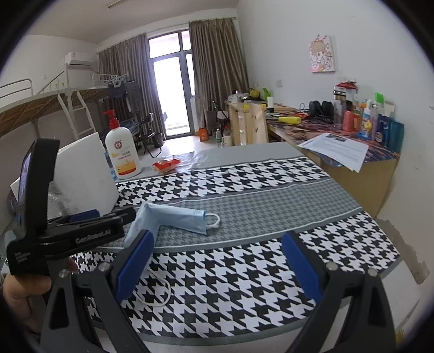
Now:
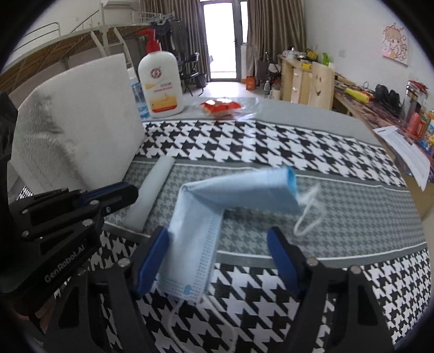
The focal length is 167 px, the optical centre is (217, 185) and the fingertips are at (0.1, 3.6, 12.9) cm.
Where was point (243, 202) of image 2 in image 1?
[173, 221]
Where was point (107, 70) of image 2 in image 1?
[86, 149]
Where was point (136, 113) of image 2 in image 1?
[109, 176]
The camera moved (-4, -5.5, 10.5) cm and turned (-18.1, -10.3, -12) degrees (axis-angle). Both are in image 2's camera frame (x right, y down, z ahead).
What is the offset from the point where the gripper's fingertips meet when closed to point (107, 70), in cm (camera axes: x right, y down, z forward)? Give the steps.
Match in image 1: (86, 149)
Lens distortion: too large to triangulate
Depth ~ 12.6 cm
Right of the camera ~ -12.8 cm
Down from the camera ~ -13.3 cm
From the fingertips = (right, down, depth) - fingertips = (-12.8, -13.3, 12.6) - (0.1, 3.6, 12.9) = (-12.9, -16.9, -0.3) cm
Between the fingers? no
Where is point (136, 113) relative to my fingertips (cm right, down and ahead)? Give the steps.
Match in image 1: (109, 176)
Lens distortion: too large to triangulate
Depth ~ 20.6 cm
Right of the camera ~ -11.7 cm
Down from the camera ~ -10.4 cm
From the fingertips = (right, down, depth) - fingertips = (-11.7, -10.4, 20.6) - (0.1, 3.6, 12.9) = (-11.8, -14.0, 7.7) cm
Between the fingers? no
